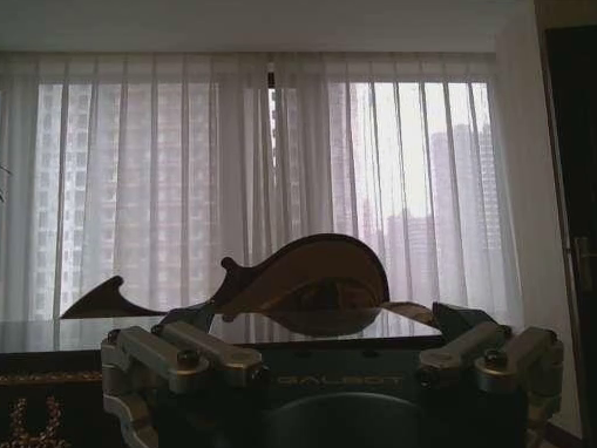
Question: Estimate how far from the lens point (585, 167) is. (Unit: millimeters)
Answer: I'd estimate 2019 millimeters.

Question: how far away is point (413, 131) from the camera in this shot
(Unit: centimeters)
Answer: About 305.2 centimeters.

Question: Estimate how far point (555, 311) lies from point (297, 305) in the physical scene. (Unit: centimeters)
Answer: They're about 123.2 centimeters apart.

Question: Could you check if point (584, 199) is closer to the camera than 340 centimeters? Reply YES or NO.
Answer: YES

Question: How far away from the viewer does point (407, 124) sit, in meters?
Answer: Maybe 3.055 meters.

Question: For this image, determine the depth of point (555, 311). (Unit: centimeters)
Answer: The camera is 216.9 centimeters from point (555, 311).

